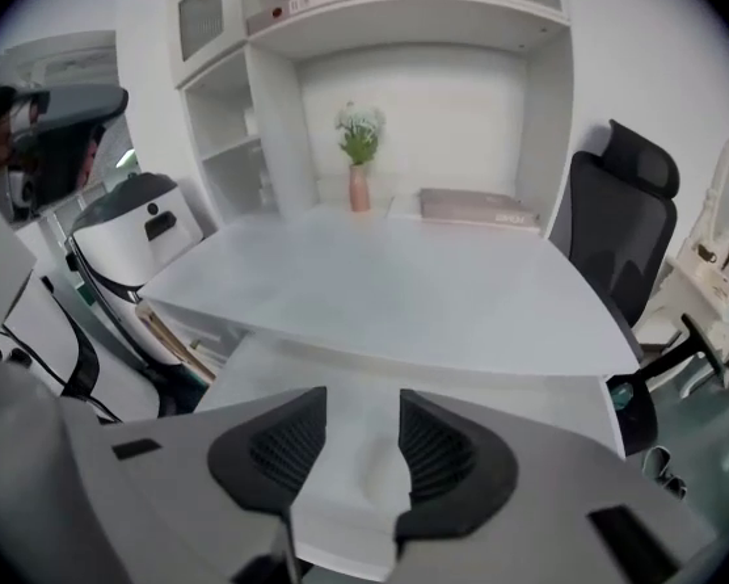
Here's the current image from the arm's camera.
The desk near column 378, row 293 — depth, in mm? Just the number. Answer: 278
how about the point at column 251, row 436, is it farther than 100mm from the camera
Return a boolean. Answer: false
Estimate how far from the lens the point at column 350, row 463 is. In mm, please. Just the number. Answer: 185
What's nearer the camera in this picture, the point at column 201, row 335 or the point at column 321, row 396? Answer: point at column 321, row 396
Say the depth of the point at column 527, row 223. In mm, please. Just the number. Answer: 394
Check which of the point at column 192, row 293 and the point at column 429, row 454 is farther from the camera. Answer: point at column 192, row 293
